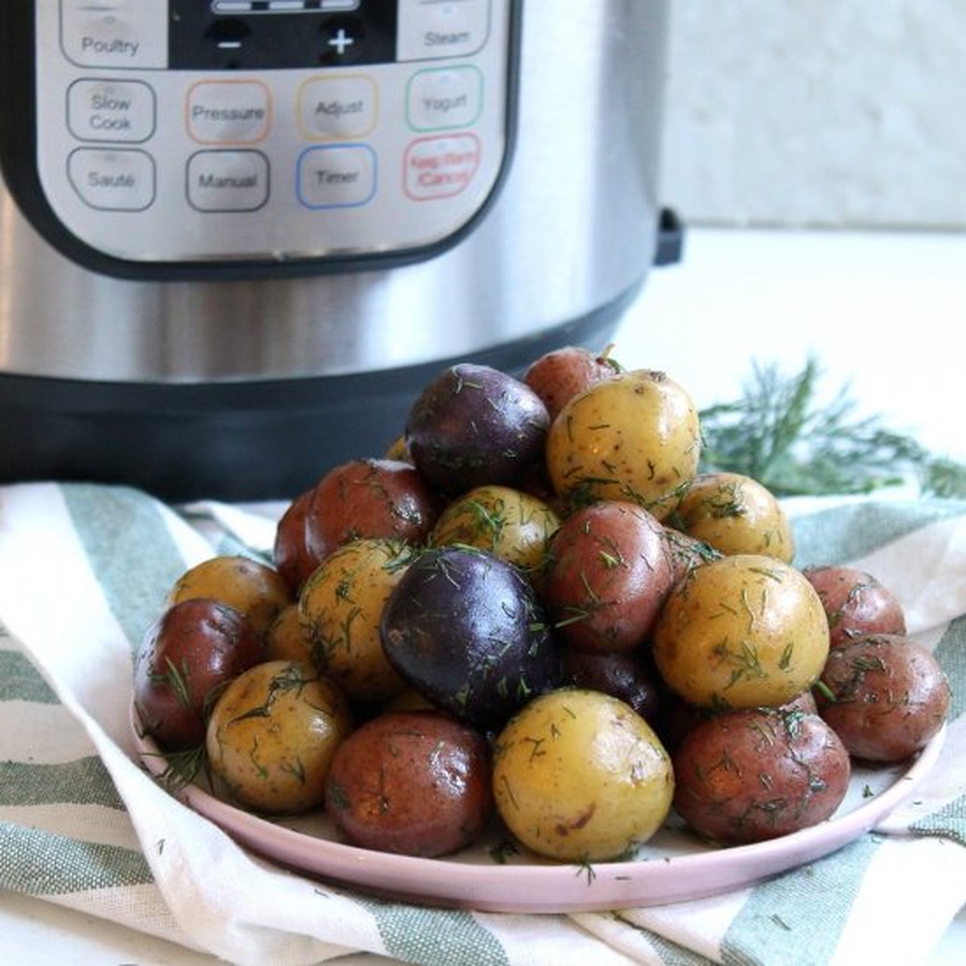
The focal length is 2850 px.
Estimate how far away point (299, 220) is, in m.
0.77
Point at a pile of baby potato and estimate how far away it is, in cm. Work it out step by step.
Pixel: (536, 634)
Edge pixels: (143, 641), (929, 656)
Size in the image = √((929 − 143)² + (656 − 641)²) = 786 px
True size ≈ 16.9 cm
Depth = focal length × true size ÷ size in the image = 2850 × 16.9 ÷ 786 = 61.3 cm
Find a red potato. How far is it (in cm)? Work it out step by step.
Pixel: (759, 775)
Edge pixels: (677, 787), (849, 761)
Size in the image = √((849 − 677)² + (787 − 761)²) = 174 px
True size ≈ 3.6 cm
Depth = focal length × true size ÷ size in the image = 2850 × 3.6 ÷ 174 = 59.0 cm
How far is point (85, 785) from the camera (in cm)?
64.4
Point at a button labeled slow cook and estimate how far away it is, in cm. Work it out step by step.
Pixel: (111, 111)
Edge pixels: (67, 108), (155, 113)
Size in the image = √((155 − 67)² + (113 − 108)²) = 88 px
True size ≈ 2.3 cm
Depth = focal length × true size ÷ size in the image = 2850 × 2.3 ÷ 88 = 74.5 cm
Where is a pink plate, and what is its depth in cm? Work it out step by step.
Pixel: (540, 879)
Edge pixels: (153, 773), (926, 773)
Size in the image = 926 − 153 = 773 px
True size ≈ 15.9 cm
Depth = focal length × true size ÷ size in the image = 2850 × 15.9 ÷ 773 = 58.6 cm
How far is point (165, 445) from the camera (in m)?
0.80
